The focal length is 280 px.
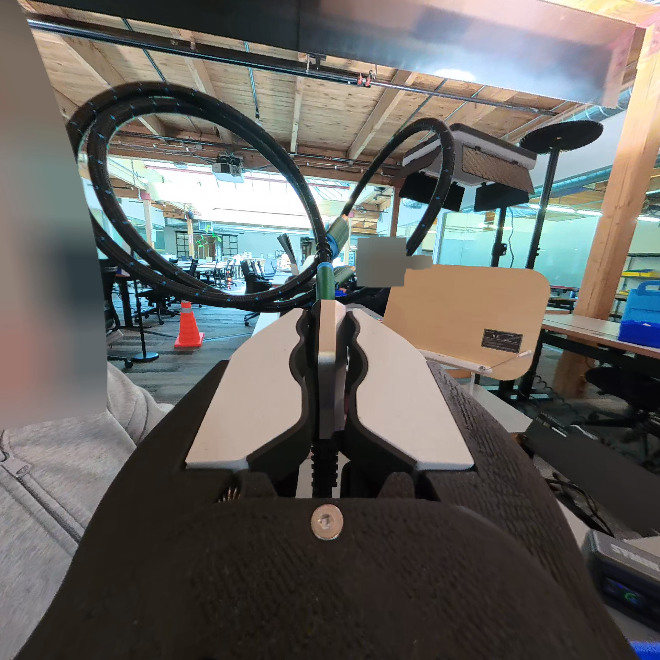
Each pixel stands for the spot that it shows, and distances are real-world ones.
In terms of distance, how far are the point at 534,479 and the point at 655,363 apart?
1987 mm

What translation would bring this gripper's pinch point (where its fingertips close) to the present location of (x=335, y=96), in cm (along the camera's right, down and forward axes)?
(8.3, -337.0, 386.6)

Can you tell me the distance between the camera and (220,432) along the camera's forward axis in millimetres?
70

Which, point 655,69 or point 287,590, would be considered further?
point 655,69

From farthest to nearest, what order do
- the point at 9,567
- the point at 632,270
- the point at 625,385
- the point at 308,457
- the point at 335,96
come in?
the point at 335,96, the point at 632,270, the point at 625,385, the point at 308,457, the point at 9,567

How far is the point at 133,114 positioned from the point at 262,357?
0.14 metres

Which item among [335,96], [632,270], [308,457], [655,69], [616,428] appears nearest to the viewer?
[308,457]

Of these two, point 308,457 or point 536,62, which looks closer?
point 308,457

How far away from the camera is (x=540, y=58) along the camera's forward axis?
2073mm

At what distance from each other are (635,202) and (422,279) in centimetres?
272.6

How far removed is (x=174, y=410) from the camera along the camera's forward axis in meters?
0.08

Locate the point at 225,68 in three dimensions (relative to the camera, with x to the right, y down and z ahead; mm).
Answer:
(-1319, -3294, 3489)

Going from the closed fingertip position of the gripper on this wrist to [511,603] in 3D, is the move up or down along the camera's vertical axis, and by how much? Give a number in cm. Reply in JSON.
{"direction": "down", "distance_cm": 4.9}

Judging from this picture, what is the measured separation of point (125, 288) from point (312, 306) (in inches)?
173.98

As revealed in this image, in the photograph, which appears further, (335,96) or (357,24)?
(335,96)

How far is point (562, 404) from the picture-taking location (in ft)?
7.67

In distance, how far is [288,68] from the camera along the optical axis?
2.85 meters

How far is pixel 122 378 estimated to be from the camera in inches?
14.22

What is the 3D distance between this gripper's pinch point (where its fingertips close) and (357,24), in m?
2.65

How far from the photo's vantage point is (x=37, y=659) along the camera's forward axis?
0.04m

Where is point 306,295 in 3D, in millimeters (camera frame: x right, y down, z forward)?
(-13, -18, 145)

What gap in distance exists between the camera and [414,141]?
15.983 ft

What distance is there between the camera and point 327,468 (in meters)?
0.13

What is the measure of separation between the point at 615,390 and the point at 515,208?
4383 millimetres

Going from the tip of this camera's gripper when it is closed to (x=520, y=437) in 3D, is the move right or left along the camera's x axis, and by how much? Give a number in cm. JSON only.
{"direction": "right", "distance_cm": 45.2}

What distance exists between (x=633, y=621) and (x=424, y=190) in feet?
2.99

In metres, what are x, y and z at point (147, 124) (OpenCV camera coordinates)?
(-2.980, -3.356, 4.524)
